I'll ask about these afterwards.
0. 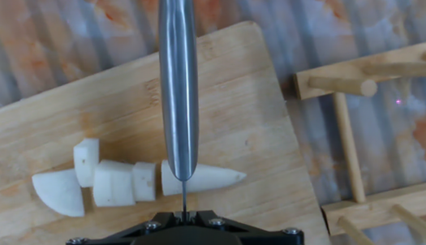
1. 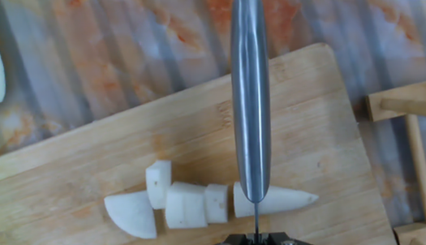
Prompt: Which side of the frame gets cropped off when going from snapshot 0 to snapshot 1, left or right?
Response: right

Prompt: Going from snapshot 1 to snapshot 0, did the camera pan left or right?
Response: right

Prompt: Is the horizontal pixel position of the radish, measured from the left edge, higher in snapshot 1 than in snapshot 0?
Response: yes

